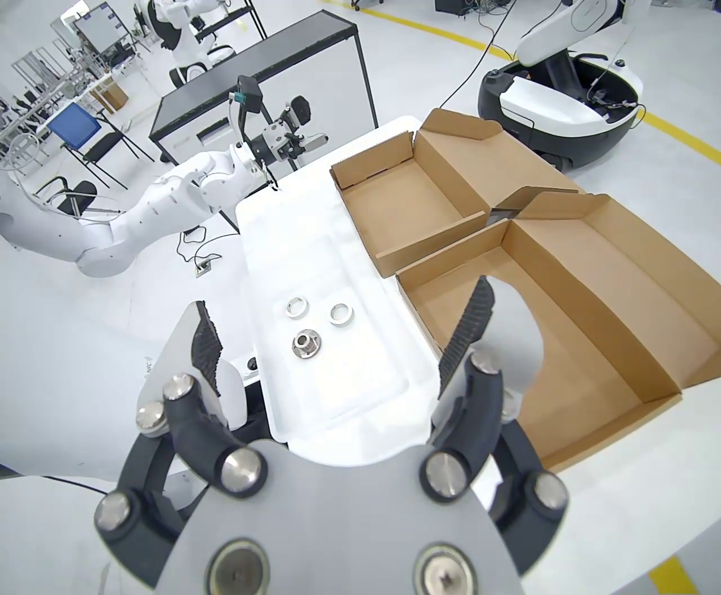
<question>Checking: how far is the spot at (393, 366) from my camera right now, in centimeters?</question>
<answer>44.4cm</answer>
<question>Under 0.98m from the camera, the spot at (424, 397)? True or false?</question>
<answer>true</answer>
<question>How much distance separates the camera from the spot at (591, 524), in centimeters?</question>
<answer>27.8cm</answer>
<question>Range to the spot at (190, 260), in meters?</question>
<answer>1.957m</answer>
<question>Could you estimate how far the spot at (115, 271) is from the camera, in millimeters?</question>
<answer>599mm</answer>
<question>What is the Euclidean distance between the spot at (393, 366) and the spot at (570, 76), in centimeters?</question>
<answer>174.5cm</answer>
